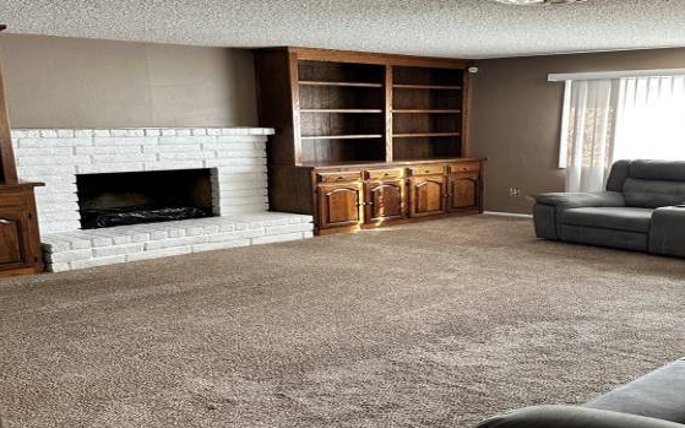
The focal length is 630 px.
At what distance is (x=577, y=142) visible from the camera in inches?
289

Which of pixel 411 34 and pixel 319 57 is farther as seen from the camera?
pixel 319 57

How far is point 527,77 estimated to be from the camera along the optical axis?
774cm

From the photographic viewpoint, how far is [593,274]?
4800 millimetres

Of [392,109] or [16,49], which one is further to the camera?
[392,109]

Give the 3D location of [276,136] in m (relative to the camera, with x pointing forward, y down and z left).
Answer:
(6.84, -0.85, 0.72)

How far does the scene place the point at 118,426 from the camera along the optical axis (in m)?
2.58

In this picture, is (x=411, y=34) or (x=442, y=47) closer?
(x=411, y=34)

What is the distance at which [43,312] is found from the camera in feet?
13.5

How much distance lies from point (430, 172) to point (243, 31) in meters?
3.25

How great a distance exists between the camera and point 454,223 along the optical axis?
7354 mm

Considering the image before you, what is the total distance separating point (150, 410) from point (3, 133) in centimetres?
339

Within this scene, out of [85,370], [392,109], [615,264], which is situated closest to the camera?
[85,370]

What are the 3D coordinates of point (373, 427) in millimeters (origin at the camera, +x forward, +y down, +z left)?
(2501, 830, -121)

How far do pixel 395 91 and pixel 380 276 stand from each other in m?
3.82

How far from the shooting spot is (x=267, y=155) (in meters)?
6.94

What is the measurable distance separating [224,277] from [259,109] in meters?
2.61

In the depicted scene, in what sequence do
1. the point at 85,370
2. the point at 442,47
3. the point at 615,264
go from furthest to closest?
the point at 442,47
the point at 615,264
the point at 85,370

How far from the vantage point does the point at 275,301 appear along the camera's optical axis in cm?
424

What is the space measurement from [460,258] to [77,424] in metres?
3.56

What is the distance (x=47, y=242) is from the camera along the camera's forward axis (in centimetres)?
533

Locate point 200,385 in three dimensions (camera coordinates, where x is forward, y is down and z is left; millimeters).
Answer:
(2943, 782, 648)

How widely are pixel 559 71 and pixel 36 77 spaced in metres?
5.67
